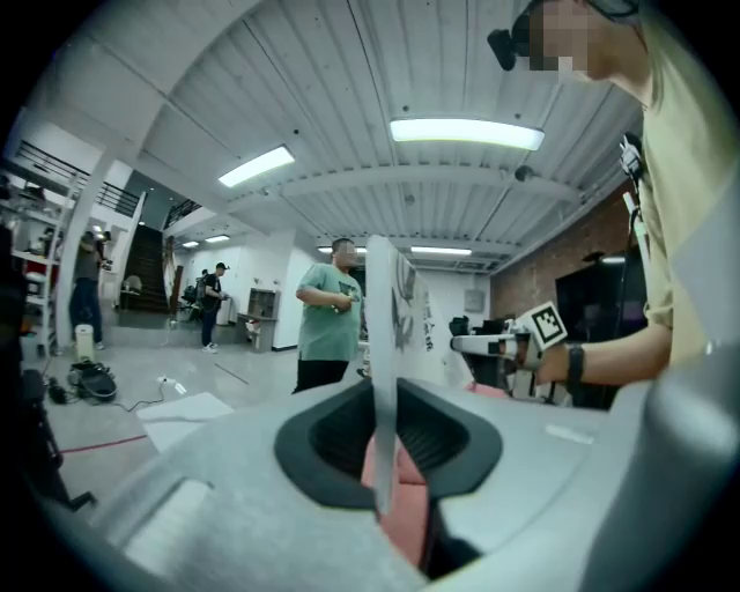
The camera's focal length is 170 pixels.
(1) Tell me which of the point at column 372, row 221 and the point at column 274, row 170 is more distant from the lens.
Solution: the point at column 372, row 221
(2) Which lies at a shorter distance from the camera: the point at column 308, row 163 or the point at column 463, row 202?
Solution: the point at column 308, row 163
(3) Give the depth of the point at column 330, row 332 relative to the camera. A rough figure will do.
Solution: approx. 1.1m
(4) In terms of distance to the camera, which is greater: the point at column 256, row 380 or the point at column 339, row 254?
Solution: the point at column 256, row 380
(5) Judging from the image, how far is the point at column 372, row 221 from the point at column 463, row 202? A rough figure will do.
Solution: approx. 1.6m
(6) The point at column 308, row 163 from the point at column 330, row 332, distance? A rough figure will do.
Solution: approx. 2.1m
